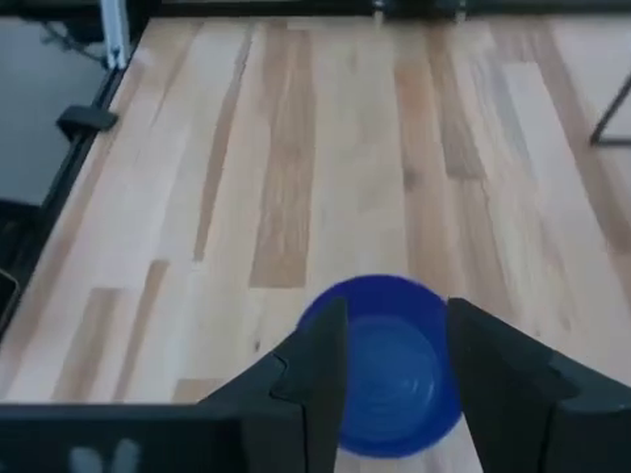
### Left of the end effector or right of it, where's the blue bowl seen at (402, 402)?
right

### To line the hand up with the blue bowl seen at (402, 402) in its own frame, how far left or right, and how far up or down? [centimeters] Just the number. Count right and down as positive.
2.1, 15.4

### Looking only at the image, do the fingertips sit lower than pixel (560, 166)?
yes

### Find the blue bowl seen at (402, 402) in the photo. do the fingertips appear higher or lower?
higher

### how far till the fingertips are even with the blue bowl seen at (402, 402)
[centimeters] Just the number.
14.0

